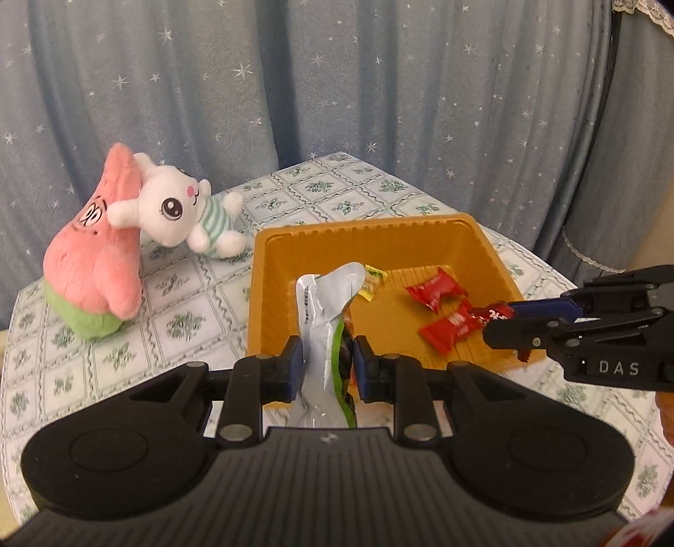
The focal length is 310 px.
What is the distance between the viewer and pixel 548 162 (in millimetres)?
935

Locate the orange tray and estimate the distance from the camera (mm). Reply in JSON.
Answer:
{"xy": [362, 232], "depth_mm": 370}

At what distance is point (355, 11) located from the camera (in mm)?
488

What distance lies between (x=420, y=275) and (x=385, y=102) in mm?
535

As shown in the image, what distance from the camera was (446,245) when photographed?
392mm

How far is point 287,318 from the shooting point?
1.159 ft

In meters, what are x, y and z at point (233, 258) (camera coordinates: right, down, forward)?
(-0.138, -0.011, 0.438)

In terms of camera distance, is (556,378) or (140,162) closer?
(556,378)

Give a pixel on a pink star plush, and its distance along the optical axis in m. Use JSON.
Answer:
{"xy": [97, 261], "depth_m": 0.287}

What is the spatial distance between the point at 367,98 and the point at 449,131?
0.257 metres

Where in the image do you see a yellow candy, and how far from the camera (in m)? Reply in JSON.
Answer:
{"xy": [373, 286], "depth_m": 0.375}

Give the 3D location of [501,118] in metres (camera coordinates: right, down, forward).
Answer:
(0.588, -0.508, 0.867)

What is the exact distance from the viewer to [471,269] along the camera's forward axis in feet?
1.185

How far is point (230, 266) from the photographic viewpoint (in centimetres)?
42.6

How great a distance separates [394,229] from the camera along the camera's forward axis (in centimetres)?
37.3

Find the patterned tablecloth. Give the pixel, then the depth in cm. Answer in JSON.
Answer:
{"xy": [177, 295], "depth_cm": 39.0}

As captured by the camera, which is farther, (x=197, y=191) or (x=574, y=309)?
(x=197, y=191)

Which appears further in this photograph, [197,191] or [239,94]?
[239,94]

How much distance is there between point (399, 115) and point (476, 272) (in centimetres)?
55.0

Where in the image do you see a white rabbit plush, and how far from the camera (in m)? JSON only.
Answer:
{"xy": [181, 213], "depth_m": 0.357}

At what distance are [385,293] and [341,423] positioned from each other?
265mm

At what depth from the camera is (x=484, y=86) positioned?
65.2cm
